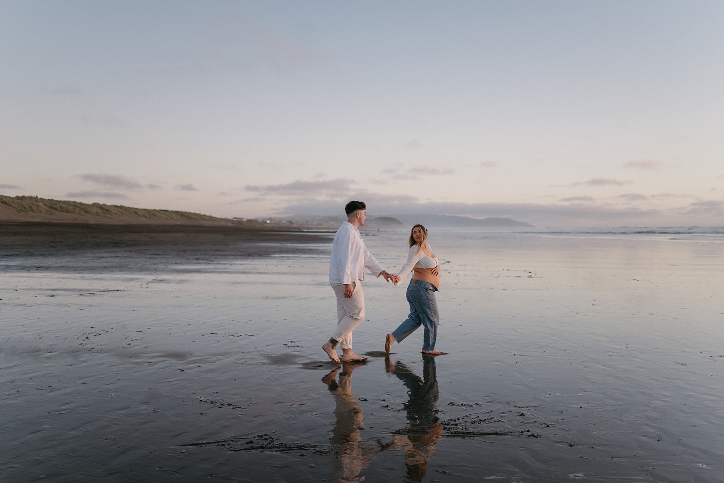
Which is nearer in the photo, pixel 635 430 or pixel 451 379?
pixel 635 430

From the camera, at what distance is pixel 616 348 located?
7762mm

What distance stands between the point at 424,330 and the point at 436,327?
0.55 m

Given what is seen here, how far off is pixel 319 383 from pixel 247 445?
1925mm

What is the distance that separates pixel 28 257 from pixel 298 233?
41778mm

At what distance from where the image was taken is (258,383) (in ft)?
20.0

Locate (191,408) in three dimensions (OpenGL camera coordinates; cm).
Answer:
(-173, -169, -522)

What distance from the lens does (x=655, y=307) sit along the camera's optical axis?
11297 millimetres

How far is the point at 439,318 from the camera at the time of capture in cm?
866

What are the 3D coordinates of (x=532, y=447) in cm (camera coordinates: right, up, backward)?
(145, -175, -438)

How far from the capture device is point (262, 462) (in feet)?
13.3

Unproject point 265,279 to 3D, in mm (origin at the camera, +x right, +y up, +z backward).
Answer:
(-2985, -1194, -15969)

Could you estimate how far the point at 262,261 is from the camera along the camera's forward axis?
73.9ft

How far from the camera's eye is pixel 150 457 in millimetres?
4098

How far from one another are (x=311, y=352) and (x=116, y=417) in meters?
3.15

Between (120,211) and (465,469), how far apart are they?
274 feet

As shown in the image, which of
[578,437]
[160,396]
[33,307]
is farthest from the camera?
[33,307]

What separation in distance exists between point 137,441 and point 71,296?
9.23 metres

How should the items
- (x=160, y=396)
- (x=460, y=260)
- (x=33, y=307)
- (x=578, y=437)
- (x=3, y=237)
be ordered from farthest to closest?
1. (x=3, y=237)
2. (x=460, y=260)
3. (x=33, y=307)
4. (x=160, y=396)
5. (x=578, y=437)

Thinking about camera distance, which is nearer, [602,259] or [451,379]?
[451,379]

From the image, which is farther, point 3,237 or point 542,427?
point 3,237

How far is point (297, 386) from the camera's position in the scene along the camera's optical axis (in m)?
6.05

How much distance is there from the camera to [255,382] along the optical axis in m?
6.14
